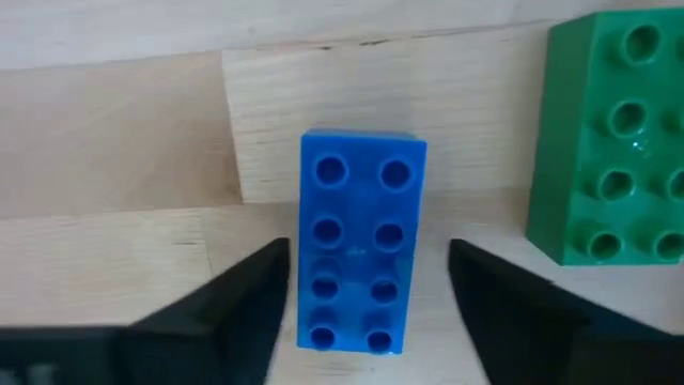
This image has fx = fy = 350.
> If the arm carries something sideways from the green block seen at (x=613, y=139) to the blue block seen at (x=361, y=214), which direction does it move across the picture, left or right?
left
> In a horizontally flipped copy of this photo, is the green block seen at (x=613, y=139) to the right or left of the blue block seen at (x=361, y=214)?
left
